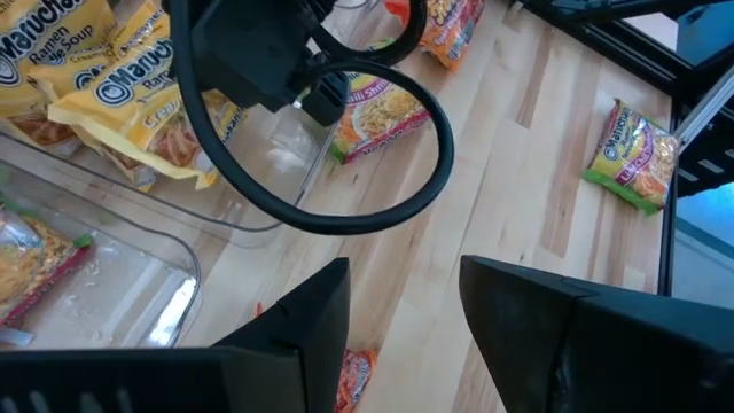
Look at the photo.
Based on this photo, what's the distance between pixel (304, 274) and pixel (398, 231)? Report lengths in cm. -> roughly 11.1 cm
How far away does pixel (398, 231) sit from the point where this was shot? Report lengths in cm. -> Approximately 40.2 cm.
How much distance lies between pixel (22, 177) and pixel (260, 221), point to point? Report lengths in cm. -> About 19.9 cm.
Find the distance between pixel (65, 43) and the camera. Report lengths in cm. -> Estimated at 28.1 cm.
Tell me which of pixel (260, 221) and pixel (577, 24) sits nearer to the lens. -> Pixel (260, 221).
Estimate the distance from the camera to pixel (22, 177). Report lengths in cm. -> Its depth is about 31.2 cm.
Compute the depth of pixel (304, 274) in camera coordinates. Report lengths in cm. -> It's roughly 35.7 cm from the lens.
I need the actual distance from pixel (65, 43) to pixel (162, 104), not the on-screen one. Report lengths in cm. -> It comes to 7.6 cm.
